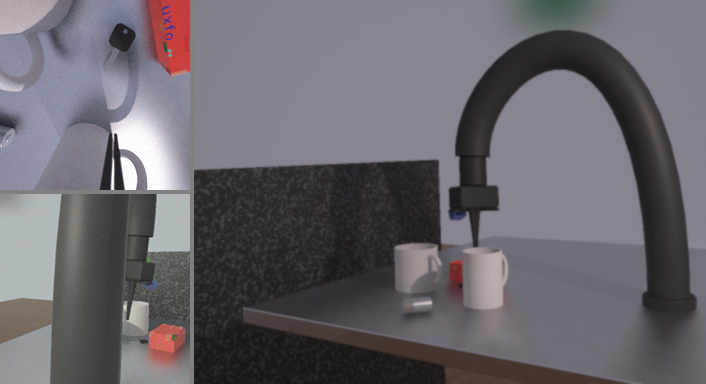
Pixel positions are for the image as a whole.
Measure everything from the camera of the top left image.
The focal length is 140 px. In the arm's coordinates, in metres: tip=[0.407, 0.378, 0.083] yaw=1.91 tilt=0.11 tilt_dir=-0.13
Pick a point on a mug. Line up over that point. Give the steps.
Mug: at (84, 161)
Going straight down, the gripper lands at: (116, 93)
Offset right in the picture ≈ -0.027 m
Offset up in the picture ≈ -0.044 m
Picture right, in the arm's axes = (cos(yaw), sin(yaw)) = (cos(1.91), sin(1.91)) = (-0.333, 0.943)
Picture up, in the arm's axes = (-sin(yaw), cos(yaw)) = (-0.943, -0.333)
Move = offset right × picture right + offset up × picture up = -0.027 × (-0.333, 0.943) + (-0.044) × (-0.943, -0.333) = (0.050, -0.011) m
Target = tip + move = (0.407, 0.378) + (0.050, -0.011) = (0.457, 0.367) m
Length of the move = √(0.050² + (-0.011)²) = 0.051 m
Lined up before moving (within 0.02 m)? 0.051 ≥ 0.02, so no
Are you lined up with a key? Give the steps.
Key: at (119, 42)
Going straight down, the gripper lands at: (116, 93)
Offset right in the picture ≈ 0.001 m
Offset up in the picture ≈ 0.055 m
Picture right, in the arm's axes = (cos(yaw), sin(yaw)) = (cos(1.91), sin(1.91)) = (-0.333, 0.943)
Picture up, in the arm's axes = (-sin(yaw), cos(yaw)) = (-0.943, -0.333)
Move = offset right × picture right + offset up × picture up = 0.001 × (-0.333, 0.943) + 0.055 × (-0.943, -0.333) = (-0.052, -0.017) m
Target = tip + move = (0.407, 0.378) + (-0.052, -0.017) = (0.355, 0.361) m
Length of the move = √((-0.052)² + (-0.017)²) = 0.055 m
Lined up (within 0.02 m)? 0.055 ≥ 0.02, so no
